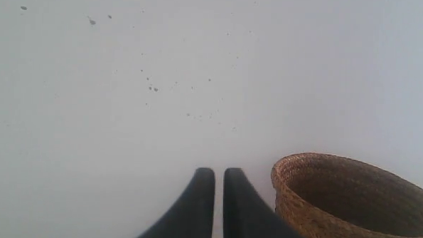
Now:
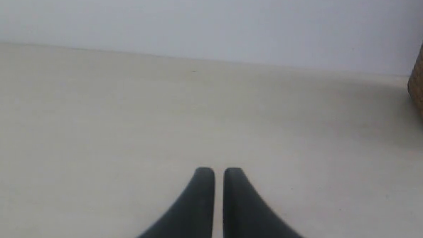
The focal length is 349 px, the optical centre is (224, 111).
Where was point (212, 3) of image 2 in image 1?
[73, 201]
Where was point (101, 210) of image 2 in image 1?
out of view
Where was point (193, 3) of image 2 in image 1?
[50, 201]
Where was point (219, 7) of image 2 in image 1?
[80, 204]
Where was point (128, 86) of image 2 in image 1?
out of view
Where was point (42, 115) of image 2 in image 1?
out of view
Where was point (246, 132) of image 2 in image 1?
out of view
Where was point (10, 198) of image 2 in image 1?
out of view
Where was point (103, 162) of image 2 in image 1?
out of view
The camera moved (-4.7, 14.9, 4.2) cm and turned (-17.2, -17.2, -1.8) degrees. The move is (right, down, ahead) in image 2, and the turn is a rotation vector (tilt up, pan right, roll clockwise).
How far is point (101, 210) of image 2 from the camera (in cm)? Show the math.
Same point in image 1: out of view, so can't triangulate
Depth by eye ≈ 35.6 cm
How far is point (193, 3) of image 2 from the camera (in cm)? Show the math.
Same point in image 1: (50, 201)
Lens distortion: small
Without the rotation = (50, 201) rotated by (17.2, 17.2, 1.8) degrees = (169, 87)
Shift in y = 87 - 3 = 84 px
Pixels from centre = 87 - 111 = -24 px
Depth = (focal length * move down - pixels from centre * move ahead) / shift = (349 * 14.9 - (-24) * 4.2) / 84 = (5200.1 - (-100.8)) / 84 = 5300.9 / 84 = 63.1 cm
